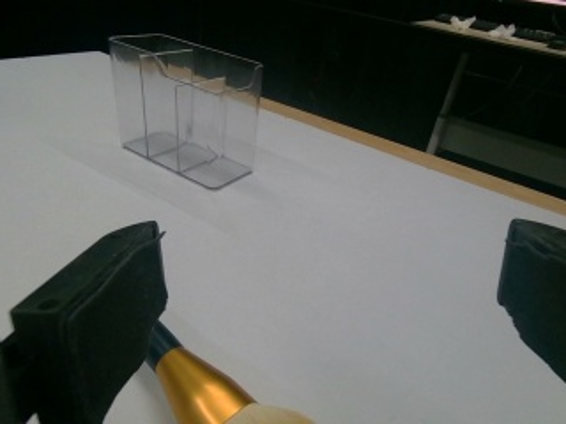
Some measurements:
In terms of distance to the camera, between the surface at x=140, y=403 and the surface at x=68, y=105 the larger belongs to the surface at x=68, y=105.
Seen from the camera, of the surface at x=328, y=355 and the surface at x=184, y=207 the further one is the surface at x=184, y=207.
Comparing the surface at x=319, y=272 and the surface at x=356, y=25, the smaller distance from the camera belongs to the surface at x=319, y=272.
The camera is separated from the surface at x=303, y=196 by 0.352 meters.
The distance of the surface at x=319, y=272 from the surface at x=356, y=25 is about 1.208 meters.
The vector from the surface at x=140, y=403 to the surface at x=184, y=207 has a length of 0.166 meters.
